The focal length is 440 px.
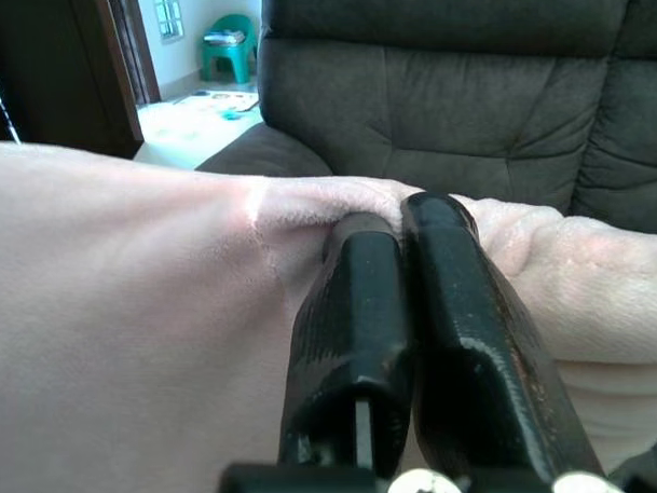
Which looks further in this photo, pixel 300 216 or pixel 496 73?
pixel 496 73

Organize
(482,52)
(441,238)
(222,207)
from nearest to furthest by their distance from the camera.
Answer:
1. (441,238)
2. (222,207)
3. (482,52)

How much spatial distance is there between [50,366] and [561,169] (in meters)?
0.947

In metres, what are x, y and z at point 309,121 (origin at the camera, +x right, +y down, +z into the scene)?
(-0.040, -0.258, 0.897)

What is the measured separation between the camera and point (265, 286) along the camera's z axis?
0.093 metres

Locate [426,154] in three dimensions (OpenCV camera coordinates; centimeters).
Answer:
(19.8, -18.5, 87.8)

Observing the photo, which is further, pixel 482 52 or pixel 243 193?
pixel 482 52

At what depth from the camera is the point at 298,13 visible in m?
0.858

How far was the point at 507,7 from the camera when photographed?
0.777 meters

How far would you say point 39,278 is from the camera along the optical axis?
0.328 ft

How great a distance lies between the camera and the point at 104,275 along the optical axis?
99mm

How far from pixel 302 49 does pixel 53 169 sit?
864mm

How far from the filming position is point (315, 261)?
0.090 m

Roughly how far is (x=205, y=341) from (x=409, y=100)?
0.841 meters

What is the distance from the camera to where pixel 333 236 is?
0.271 ft

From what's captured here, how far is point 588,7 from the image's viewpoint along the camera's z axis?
2.518 feet

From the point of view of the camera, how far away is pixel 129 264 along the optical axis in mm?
98

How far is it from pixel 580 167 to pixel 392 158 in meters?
0.375

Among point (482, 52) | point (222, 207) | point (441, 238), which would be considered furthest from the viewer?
point (482, 52)

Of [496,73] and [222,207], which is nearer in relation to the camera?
[222,207]

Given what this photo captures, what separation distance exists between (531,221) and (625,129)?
92.0 centimetres

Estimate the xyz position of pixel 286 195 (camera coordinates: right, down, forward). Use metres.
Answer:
(-0.009, -0.011, 0.092)

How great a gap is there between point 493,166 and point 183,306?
0.870 meters
